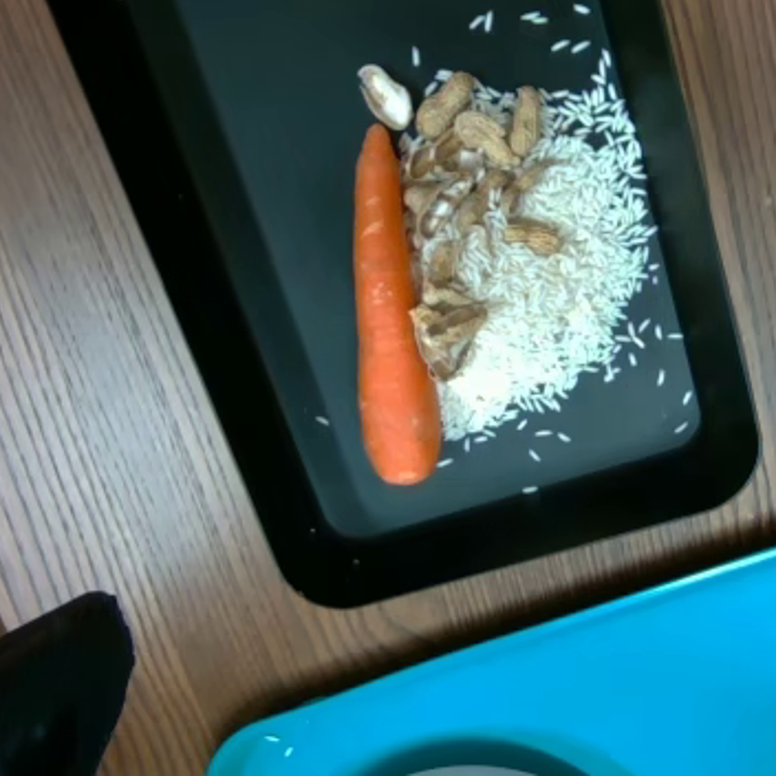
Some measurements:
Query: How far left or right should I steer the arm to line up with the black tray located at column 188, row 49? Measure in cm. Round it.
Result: 11 cm left.
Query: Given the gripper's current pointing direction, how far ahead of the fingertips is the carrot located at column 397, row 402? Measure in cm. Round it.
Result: Approx. 17 cm.
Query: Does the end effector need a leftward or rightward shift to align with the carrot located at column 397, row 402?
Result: Left.
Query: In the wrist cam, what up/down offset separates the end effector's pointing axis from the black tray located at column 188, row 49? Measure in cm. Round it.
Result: 7 cm up.
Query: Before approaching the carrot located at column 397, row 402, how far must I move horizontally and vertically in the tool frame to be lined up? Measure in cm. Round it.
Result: 3 cm left / 5 cm down.
